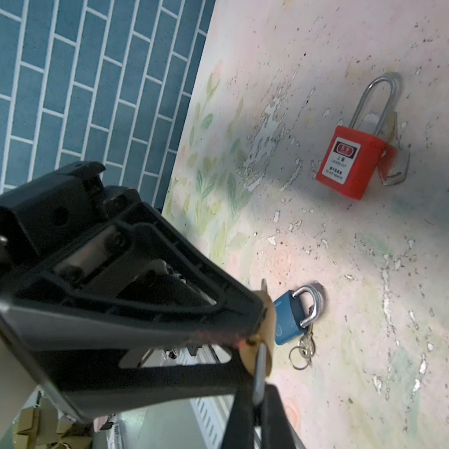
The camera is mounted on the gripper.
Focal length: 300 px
axial distance tip to the key located at (x=388, y=164) = 15.6 cm.
the key located at (x=388, y=164) in-plane gripper correction = 10.3 cm to the right / 2.9 cm up.
